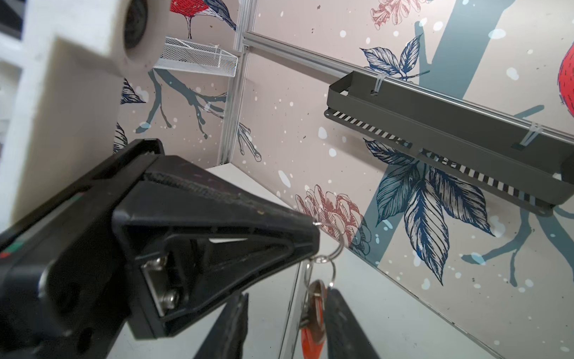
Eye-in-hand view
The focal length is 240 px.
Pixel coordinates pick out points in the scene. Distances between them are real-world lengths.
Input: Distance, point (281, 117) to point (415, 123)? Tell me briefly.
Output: Around 448 millimeters, point to point.
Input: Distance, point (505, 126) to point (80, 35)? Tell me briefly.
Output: Around 573 millimeters, point to point.
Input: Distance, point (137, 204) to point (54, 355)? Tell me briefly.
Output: Around 43 millimeters, point to point.
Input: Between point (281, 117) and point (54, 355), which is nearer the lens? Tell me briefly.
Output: I'd say point (54, 355).
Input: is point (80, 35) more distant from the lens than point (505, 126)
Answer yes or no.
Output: no
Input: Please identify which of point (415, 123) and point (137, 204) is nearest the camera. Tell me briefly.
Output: Point (137, 204) is closest.
